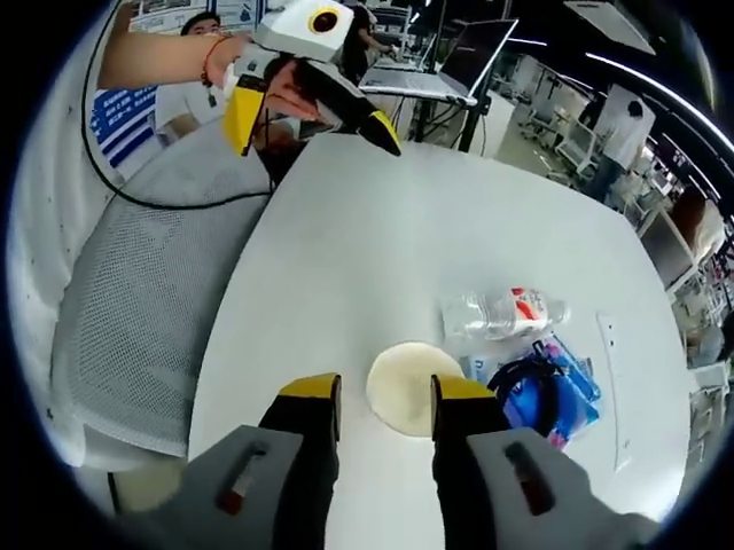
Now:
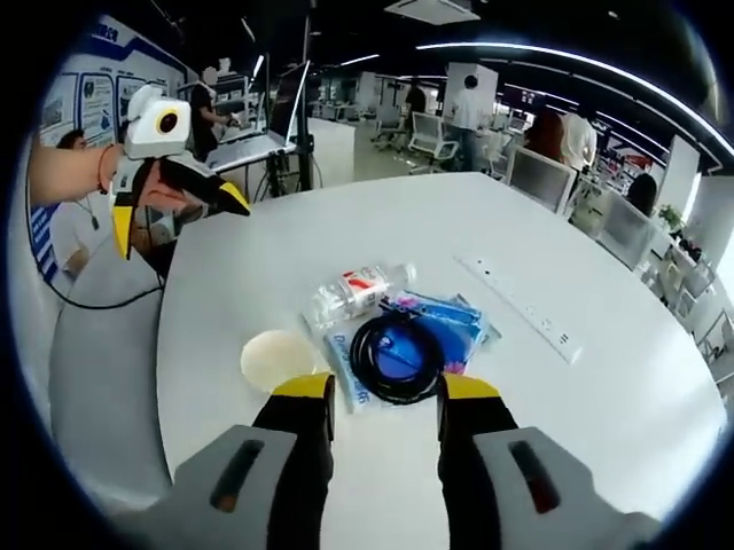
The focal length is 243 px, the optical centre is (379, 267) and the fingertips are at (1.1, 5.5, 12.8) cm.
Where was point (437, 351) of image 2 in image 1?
[552, 417]
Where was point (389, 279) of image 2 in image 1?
[549, 314]
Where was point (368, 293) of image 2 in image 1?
[528, 325]
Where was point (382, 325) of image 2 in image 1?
[524, 369]
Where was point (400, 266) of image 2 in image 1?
[560, 302]
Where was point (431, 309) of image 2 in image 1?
[570, 371]
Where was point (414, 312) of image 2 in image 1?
[559, 368]
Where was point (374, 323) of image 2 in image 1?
[520, 364]
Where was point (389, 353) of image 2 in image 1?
[514, 400]
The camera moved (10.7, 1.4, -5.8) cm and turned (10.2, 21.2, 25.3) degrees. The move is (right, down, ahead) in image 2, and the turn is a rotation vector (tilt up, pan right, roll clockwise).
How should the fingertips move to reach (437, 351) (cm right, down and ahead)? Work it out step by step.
Same point in image 1: (552, 417)
Lens distortion: too large to triangulate
Depth by eye ≈ 27.2 cm
Right of the camera ≈ 6.9 cm
Down from the camera ≈ 10.0 cm
Offset = (right, down, depth) - fingertips = (6.9, 10.0, 27.2) - (1.1, 5.5, 12.8) = (5.8, 4.5, 14.4) cm
If I closed now, would that point be between the fingertips? no
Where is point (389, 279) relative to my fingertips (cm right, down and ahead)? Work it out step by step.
Same point in image 1: (549, 314)
Lens distortion: too large to triangulate
Depth by eye ≈ 34.1 cm
Right of the camera = (x - centre x) × depth / focal length = (389 - 379) × 34.1 / 243 = 1.4 cm
Down from the camera = (y - centre y) × depth / focal length = (279 - 267) × 34.1 / 243 = 1.7 cm
Offset = (right, down, depth) - fingertips = (1.4, 1.7, 34.1) - (1.1, 5.5, 12.8) = (0.3, -3.8, 21.3) cm
If I closed now, would that point be between the fingertips? no
